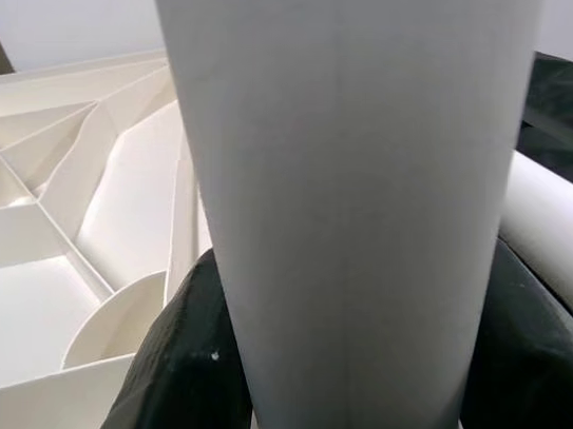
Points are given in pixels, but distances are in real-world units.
Question: How much is the distance from the spot at column 407, row 394 to the spot at column 171, row 323?
Answer: 3.4 centimetres

Question: The spot at column 407, row 394 is how far from the camera?
Answer: 5.6 centimetres

Question: What's the as-the-crow-flies distance from the spot at column 236, row 386 to the spot at column 449, row 423?
Answer: 3.1 centimetres

Question: From this vantage point, how far off is the spot at column 327, row 125?
Answer: 4.9 centimetres

Question: Distance of the spot at column 236, row 386 from the lens?
Answer: 6.2 centimetres

